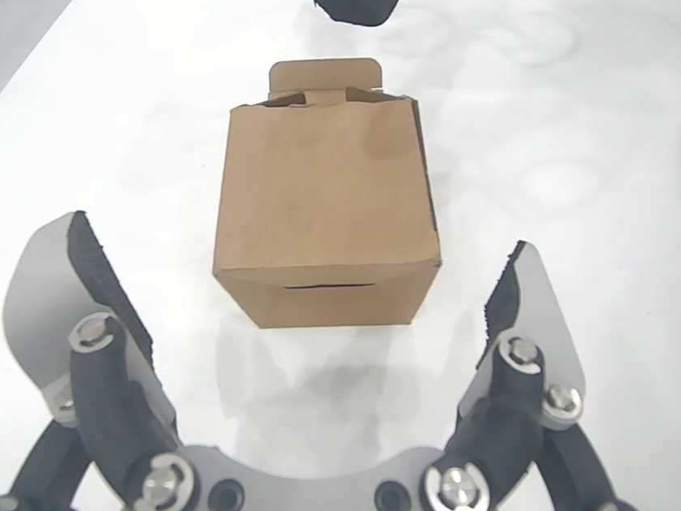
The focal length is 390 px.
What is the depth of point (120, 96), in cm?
30.3
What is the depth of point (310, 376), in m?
0.193
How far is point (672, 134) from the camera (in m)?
0.247
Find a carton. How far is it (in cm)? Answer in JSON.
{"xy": [326, 194], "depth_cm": 14.2}
